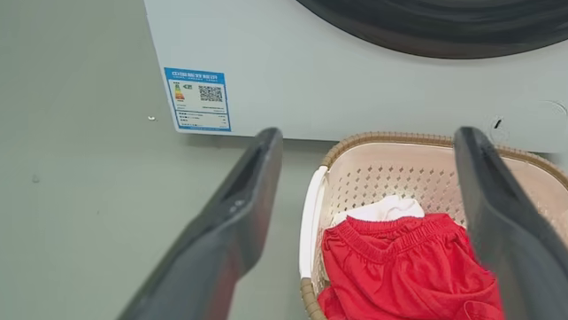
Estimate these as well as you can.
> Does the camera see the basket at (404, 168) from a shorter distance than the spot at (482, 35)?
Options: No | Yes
No
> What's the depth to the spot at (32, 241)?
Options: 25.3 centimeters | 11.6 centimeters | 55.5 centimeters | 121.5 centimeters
55.5 centimeters
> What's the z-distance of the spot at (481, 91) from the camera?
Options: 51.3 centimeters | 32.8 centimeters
51.3 centimeters
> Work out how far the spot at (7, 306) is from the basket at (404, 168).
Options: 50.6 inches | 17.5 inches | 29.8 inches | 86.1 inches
17.5 inches
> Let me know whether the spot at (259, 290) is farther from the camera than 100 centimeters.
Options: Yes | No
No
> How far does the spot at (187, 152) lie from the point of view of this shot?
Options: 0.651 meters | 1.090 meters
0.651 meters
